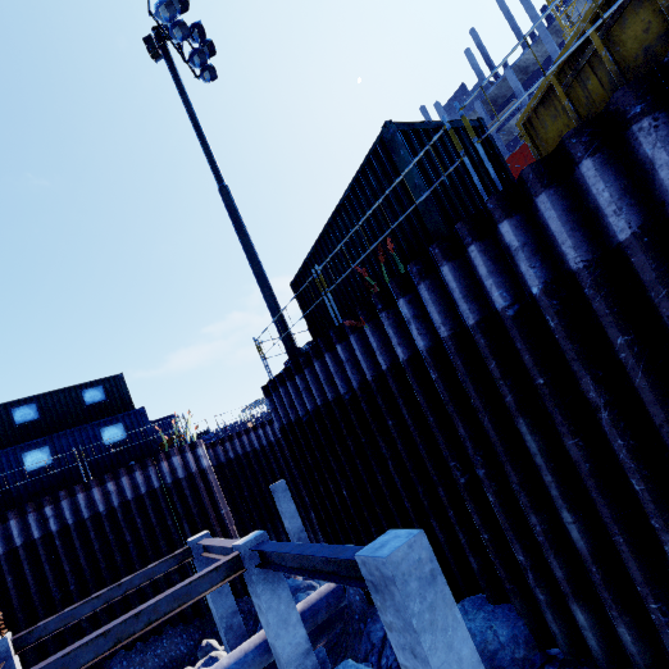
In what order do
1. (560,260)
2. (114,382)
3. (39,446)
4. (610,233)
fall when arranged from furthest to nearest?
(114,382) > (39,446) > (560,260) > (610,233)

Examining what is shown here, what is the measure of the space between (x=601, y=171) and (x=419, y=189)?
3.25 metres

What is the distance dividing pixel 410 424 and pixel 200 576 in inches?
197

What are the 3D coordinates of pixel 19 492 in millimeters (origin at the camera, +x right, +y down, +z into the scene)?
(-12441, 6305, 16033)

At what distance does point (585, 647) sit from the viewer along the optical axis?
5.32 metres

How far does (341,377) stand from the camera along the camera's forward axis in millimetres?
8315

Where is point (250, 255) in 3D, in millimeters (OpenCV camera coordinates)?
(-2334, -2163, 11694)

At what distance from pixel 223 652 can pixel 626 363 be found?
555 inches

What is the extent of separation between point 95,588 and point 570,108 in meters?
18.8

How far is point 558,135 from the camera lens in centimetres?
652

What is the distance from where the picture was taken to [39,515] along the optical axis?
559 inches

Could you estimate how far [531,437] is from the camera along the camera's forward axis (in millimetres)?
5195

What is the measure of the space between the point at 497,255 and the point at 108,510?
54.1 ft

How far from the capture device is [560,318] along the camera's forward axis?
4.65m

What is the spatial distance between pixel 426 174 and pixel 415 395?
3826 millimetres

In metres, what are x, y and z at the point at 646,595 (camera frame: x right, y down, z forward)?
(3.58, 2.99, 4.44)

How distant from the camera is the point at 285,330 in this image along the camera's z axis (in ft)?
36.8

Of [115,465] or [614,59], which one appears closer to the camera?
[614,59]

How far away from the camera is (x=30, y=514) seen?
551 inches

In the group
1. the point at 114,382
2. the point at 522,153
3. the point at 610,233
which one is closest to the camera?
the point at 610,233

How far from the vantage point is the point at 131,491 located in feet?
51.7

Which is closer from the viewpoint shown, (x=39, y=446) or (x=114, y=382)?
(x=39, y=446)

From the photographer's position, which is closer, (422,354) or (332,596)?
(422,354)
